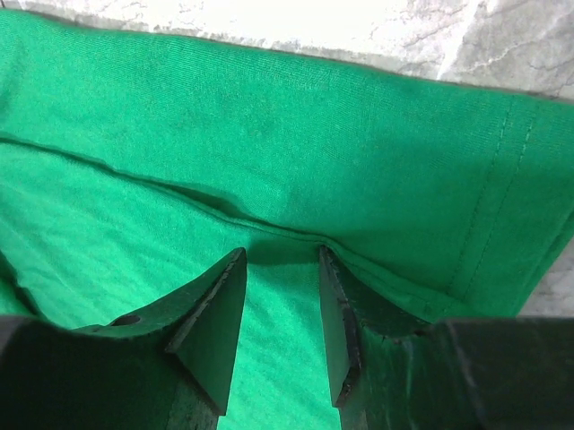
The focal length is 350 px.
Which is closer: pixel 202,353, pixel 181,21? pixel 202,353
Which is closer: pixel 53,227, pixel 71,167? pixel 71,167
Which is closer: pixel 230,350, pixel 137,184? pixel 230,350
